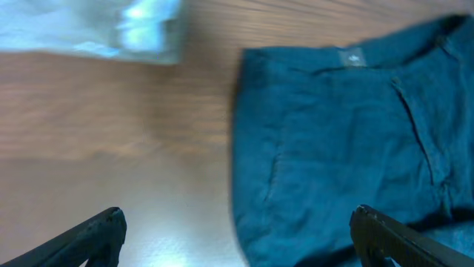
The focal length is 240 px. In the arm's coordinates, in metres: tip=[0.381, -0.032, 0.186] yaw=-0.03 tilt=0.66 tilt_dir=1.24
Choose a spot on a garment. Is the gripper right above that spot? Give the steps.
Garment: at (354, 113)
Where the gripper would land: (200, 189)
Offset right in the image: about 0.210 m
Offset up in the image: about 0.103 m
Image right, in the arm's axes = (cos(yaw), sin(yaw)) = (cos(-0.03), sin(-0.03)) = (1.000, -0.030)
Image up, in the arm's axes = (-sin(yaw), cos(yaw)) = (0.030, 1.000)
Move = offset right * image right + offset up * image up = 0.210 * (1.000, -0.030) + 0.103 * (0.030, 1.000) = (0.213, 0.097) m
Target = tip + move = (0.381, -0.032) + (0.213, 0.097) = (0.594, 0.065) m
Distance to move = sqrt(0.213^2 + 0.097^2) = 0.234 m
Lined up (within 0.02 m)? 0.234 >= 0.02, so no
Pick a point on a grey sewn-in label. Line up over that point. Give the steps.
Grey sewn-in label: at (352, 58)
Where the gripper would land: (200, 189)
Offset right in the image: about 0.215 m
Offset up in the image: about 0.188 m
Image right, in the arm's axes = (cos(yaw), sin(yaw)) = (cos(-0.03), sin(-0.03)) = (1.000, -0.030)
Image up, in the arm's axes = (-sin(yaw), cos(yaw)) = (0.030, 1.000)
Move = offset right * image right + offset up * image up = 0.215 * (1.000, -0.030) + 0.188 * (0.030, 1.000) = (0.221, 0.182) m
Target = tip + move = (0.381, -0.032) + (0.221, 0.182) = (0.602, 0.150) m
Distance to move = sqrt(0.221^2 + 0.182^2) = 0.286 m
Lined up to begin with (within 0.02 m)? 0.286 >= 0.02, so no
